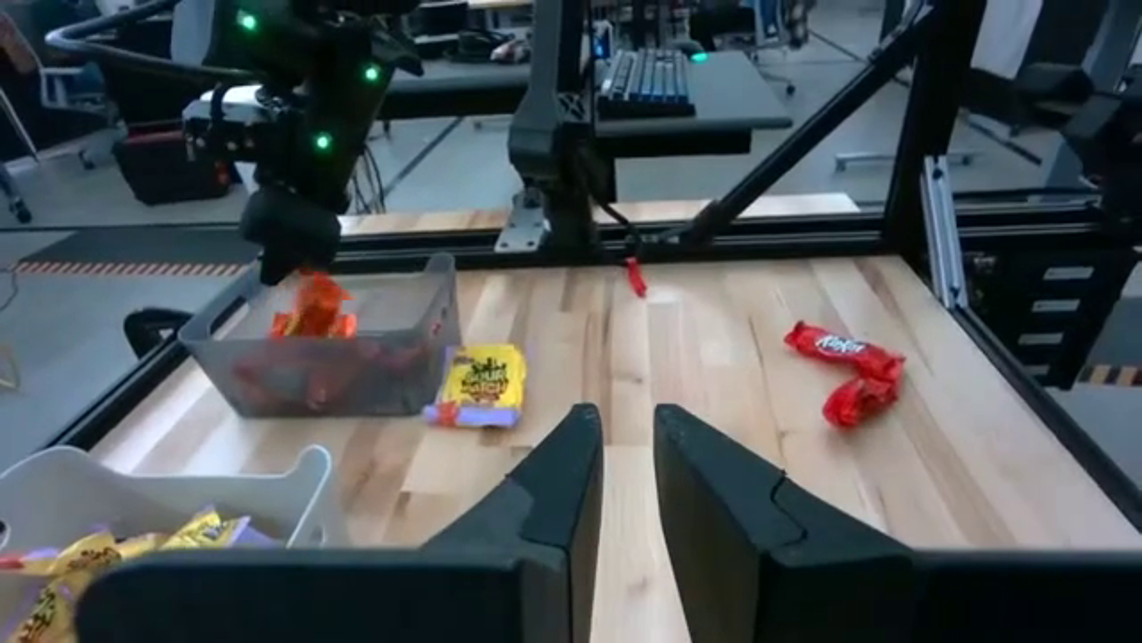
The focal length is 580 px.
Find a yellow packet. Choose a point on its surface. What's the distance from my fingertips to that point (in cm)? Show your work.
Where the fingertips would meet: pixel (629, 427), depth ≈ 11.0 cm
Yellow packet: pixel (486, 374), depth ≈ 47.1 cm
Ahead = object depth - fingertip depth = 47.1 - 11.0 = 36.1 cm
Right of the fingertips ≈ -8.3 cm
Down from the fingertips ≈ 2.0 cm
Straight-line distance = √(ahead² + right² + down²) = √(36.1² + (-8.3)² + 2.0²) = 37.1 cm
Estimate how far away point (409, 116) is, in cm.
97.3
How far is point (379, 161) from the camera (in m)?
3.839
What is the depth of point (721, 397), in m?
0.451
